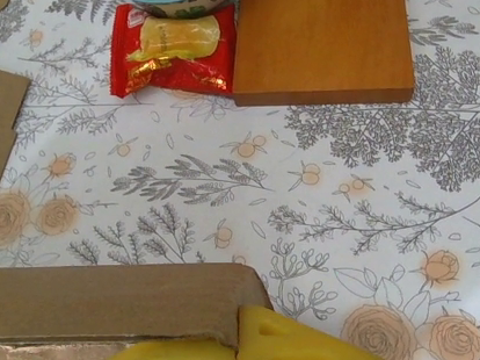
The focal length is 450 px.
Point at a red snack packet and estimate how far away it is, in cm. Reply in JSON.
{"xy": [179, 55], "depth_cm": 32.3}
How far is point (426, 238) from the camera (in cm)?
26.7
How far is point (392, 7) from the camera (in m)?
0.319
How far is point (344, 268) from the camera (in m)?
0.268
